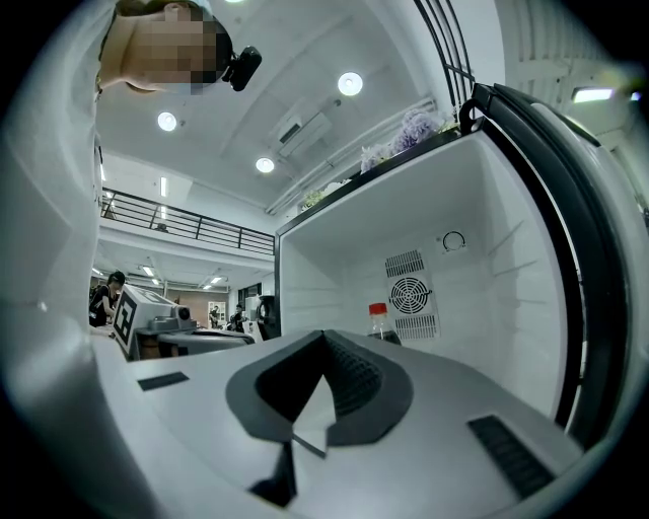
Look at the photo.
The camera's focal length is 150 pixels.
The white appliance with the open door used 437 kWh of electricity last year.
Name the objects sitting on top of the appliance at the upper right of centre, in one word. Flowers
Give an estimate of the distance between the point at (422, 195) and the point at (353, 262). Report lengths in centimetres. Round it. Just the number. 27
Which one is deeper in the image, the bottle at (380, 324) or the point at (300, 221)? point at (300, 221)
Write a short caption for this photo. Gripper facing an open mini fridge
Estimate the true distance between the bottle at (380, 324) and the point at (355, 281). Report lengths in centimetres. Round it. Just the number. 20
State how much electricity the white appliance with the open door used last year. 437 kWh
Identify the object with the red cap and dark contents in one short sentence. It is a bottle of dark liquid.
